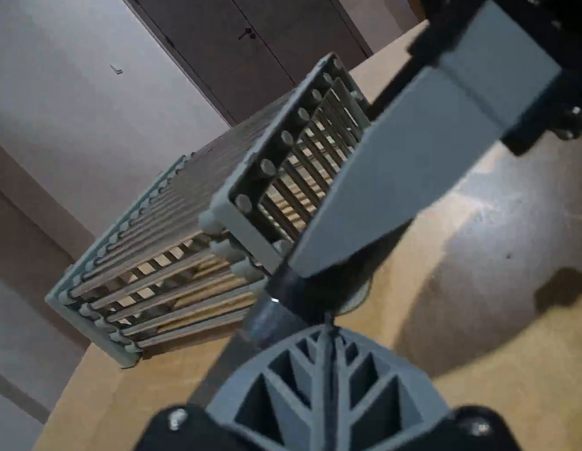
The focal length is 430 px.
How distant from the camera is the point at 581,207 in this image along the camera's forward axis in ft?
0.568

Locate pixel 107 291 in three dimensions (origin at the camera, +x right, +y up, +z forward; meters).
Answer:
(-0.141, -0.050, 0.329)

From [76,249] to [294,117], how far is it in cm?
190.9

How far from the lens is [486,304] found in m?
0.171

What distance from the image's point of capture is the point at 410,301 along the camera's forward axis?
0.203 meters

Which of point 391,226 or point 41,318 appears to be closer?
point 391,226

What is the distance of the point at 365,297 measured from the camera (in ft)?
0.745

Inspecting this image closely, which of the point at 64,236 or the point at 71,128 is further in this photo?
the point at 71,128

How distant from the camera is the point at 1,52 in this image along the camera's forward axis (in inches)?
76.37

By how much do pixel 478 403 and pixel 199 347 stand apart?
21.7 centimetres

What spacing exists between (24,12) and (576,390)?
114.99 inches

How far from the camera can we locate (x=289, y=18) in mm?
3723

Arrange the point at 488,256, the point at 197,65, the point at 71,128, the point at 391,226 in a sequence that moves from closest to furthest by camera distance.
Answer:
the point at 391,226, the point at 488,256, the point at 71,128, the point at 197,65

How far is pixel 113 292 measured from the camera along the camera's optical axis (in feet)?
1.043

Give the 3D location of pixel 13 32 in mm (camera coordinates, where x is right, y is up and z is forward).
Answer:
(-1462, 993, 2088)

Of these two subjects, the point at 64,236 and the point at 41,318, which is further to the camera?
the point at 64,236

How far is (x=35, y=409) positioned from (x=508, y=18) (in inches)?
71.22

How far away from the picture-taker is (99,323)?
0.337m

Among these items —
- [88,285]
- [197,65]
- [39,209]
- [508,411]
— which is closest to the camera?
[508,411]

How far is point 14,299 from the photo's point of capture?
1.616 m

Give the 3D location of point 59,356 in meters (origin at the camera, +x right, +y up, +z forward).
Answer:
(-0.909, -0.512, 1.650)

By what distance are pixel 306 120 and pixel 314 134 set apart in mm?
14

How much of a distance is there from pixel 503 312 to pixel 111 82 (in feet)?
10.996
